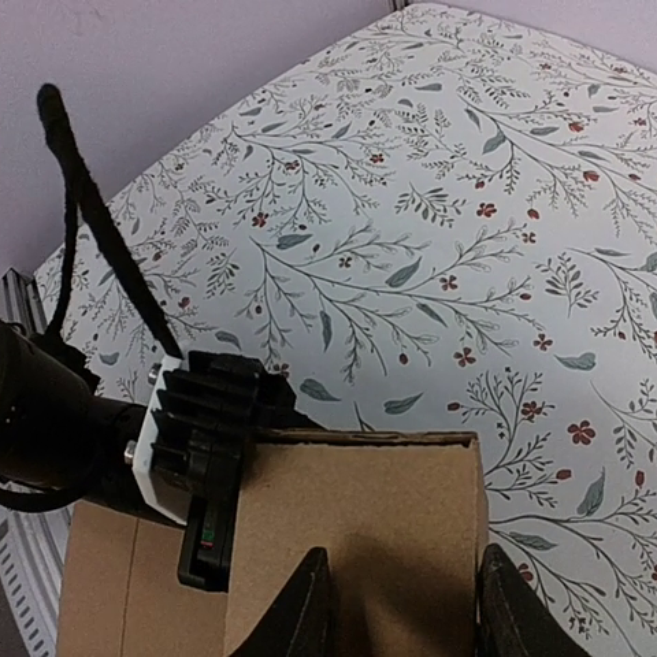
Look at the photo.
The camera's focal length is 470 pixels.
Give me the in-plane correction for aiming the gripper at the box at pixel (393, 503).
Left by 2 millimeters, up by 8 millimeters.
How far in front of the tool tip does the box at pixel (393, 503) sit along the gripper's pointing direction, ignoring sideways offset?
13 millimeters.
